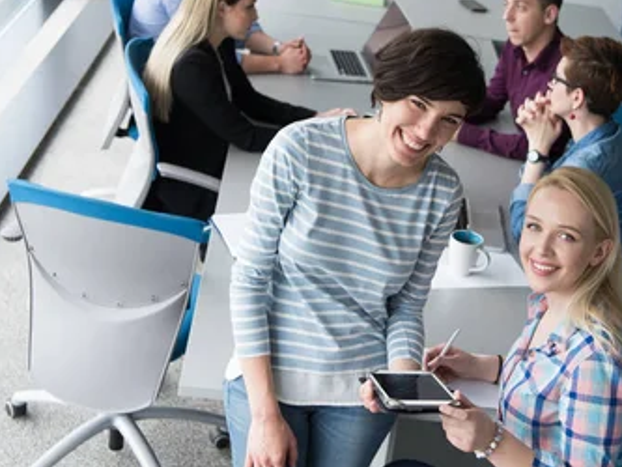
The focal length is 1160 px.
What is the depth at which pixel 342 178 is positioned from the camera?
2.18 m

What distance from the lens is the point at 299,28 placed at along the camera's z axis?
4686mm

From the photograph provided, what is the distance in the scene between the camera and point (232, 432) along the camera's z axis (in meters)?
2.35

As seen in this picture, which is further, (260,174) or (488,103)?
(488,103)

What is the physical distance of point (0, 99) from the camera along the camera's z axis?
5412 mm

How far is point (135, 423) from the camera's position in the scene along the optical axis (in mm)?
3269

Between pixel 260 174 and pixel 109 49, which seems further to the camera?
pixel 109 49

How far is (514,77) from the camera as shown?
4042 mm

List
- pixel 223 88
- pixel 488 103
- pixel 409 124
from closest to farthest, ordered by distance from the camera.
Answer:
1. pixel 409 124
2. pixel 223 88
3. pixel 488 103

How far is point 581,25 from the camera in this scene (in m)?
5.27

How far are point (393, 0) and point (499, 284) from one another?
8.47ft

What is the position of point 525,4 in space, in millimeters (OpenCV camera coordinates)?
(735, -784, 3896)

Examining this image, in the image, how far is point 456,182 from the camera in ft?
7.49

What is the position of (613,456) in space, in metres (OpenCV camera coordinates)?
(0.55, 0.41, 2.09)

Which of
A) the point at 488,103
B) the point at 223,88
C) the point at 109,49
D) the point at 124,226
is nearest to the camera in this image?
the point at 124,226

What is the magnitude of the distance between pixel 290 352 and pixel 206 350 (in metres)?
0.30

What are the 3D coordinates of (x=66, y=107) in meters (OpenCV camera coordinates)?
(-1.15, -0.60, 5.50)

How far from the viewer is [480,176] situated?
3.58 meters

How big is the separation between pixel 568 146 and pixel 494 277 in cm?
60

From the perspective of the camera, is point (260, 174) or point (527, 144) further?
point (527, 144)

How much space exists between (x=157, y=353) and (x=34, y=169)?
2298mm

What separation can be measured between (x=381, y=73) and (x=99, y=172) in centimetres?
295

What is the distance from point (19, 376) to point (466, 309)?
59.3 inches
